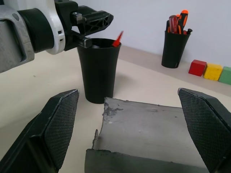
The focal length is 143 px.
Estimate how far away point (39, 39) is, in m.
0.15
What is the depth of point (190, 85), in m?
0.38
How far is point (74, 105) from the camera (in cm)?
9.3
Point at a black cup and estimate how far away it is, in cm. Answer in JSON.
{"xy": [97, 68], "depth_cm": 23.2}
